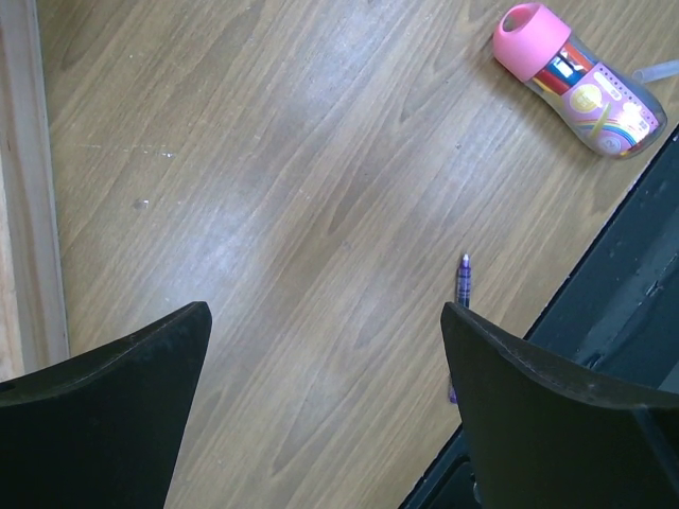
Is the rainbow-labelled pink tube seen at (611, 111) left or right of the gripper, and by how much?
0.192 m right.

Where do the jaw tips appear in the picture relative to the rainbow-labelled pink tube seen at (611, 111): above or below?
Below.

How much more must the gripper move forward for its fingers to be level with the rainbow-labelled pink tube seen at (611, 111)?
0.179 m.

